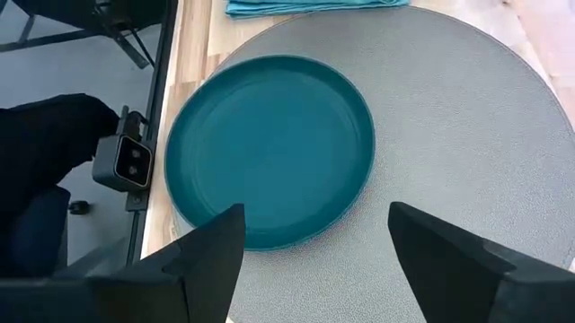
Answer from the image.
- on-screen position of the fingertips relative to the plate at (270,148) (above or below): below
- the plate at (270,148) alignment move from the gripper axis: 2.9 centimetres to the left, 3.2 centimetres down
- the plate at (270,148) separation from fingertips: 18.7 centimetres
